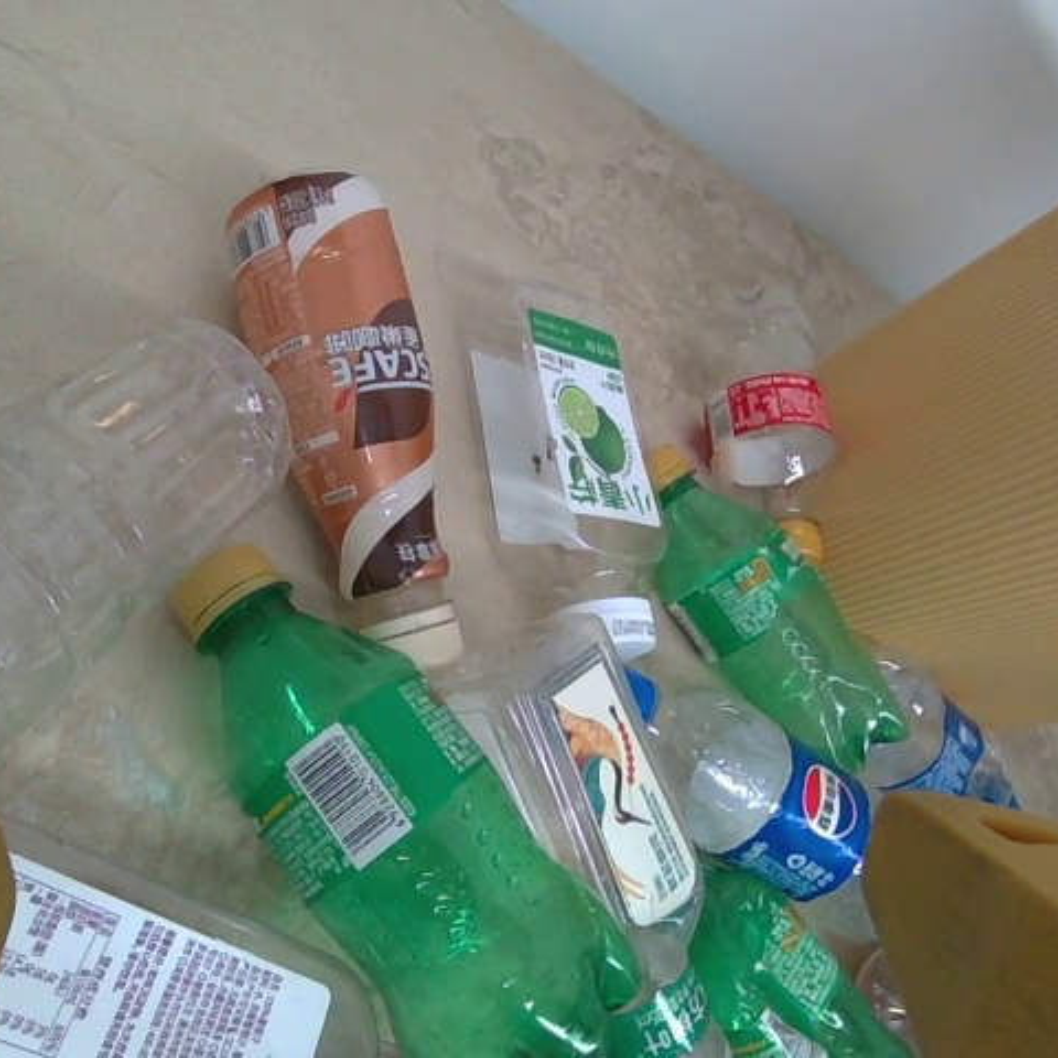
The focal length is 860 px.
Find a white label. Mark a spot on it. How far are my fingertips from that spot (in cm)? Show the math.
Where the fingertips would meet: at (428, 836), depth ≈ 9.4 cm
White label: at (642, 836), depth ≈ 25.2 cm
Ahead = object depth - fingertip depth = 25.2 - 9.4 = 15.8 cm
Right of the fingertips ≈ 6.4 cm
Down from the fingertips ≈ 5.8 cm
Total distance = √(ahead² + right² + down²) = √(15.8² + 6.4² + 5.8²) = 18.0 cm
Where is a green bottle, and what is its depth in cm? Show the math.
Pixel: (393, 827)
Opposite edges: (294, 885), (479, 753)
Apparent size = √((479 - 294)² + (885 - 753)²) = 227 px
Physical size ≈ 5.6 cm
Distance from the camera = focal length × physical size / apparent size = 860 × 5.6 / 227 = 21.2 cm
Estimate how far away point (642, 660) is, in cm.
37.5
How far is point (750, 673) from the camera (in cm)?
37.2
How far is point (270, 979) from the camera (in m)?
0.20
